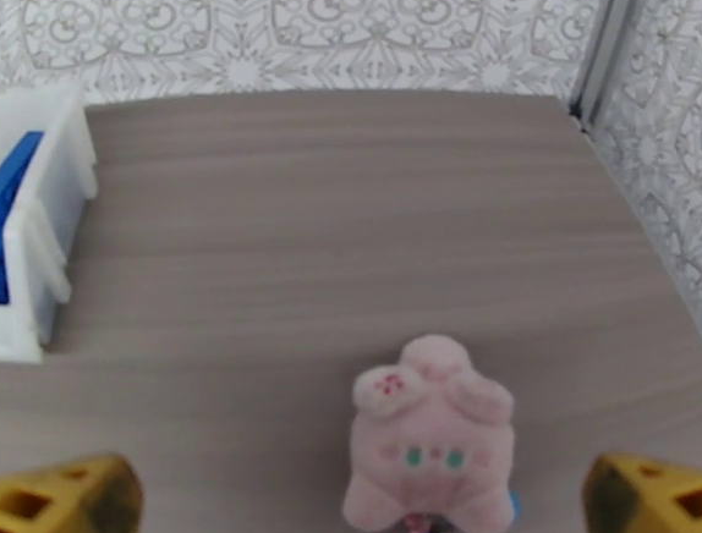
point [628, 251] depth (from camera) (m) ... 0.327
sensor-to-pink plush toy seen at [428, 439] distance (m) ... 0.194
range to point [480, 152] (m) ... 0.388
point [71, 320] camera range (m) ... 0.262
